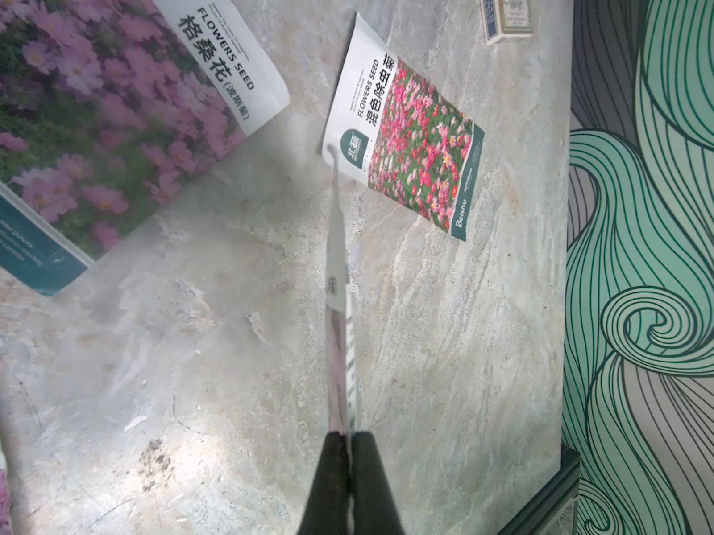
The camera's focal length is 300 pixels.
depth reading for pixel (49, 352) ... 14 cm
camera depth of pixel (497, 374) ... 37 cm
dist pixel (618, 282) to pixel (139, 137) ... 59 cm
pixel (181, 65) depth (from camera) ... 16 cm
